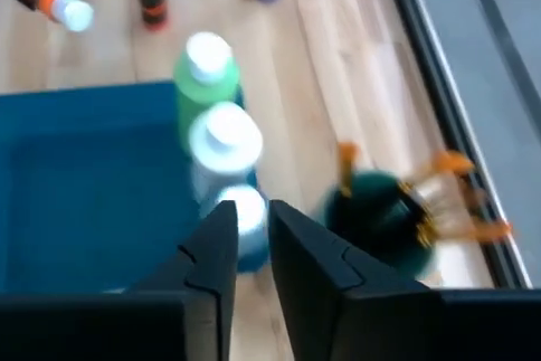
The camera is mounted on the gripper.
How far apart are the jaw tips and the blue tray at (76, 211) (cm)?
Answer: Approx. 30.4 centimeters.
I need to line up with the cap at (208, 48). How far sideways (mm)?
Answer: 23 millimeters left.
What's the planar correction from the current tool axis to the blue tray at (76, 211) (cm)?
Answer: 16.1 centimeters left / 12.4 centimeters down.
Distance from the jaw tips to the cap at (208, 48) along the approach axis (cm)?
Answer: Approx. 16.2 centimeters.
